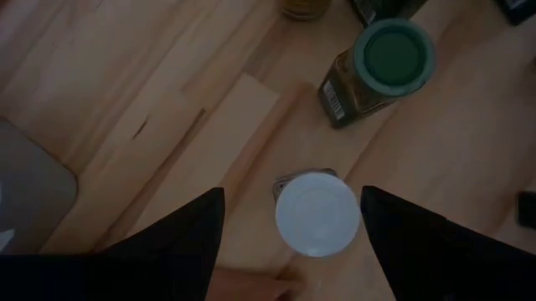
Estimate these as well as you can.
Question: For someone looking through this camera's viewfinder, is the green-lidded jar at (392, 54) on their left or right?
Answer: Right.

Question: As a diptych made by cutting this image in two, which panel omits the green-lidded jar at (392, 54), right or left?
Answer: Left.

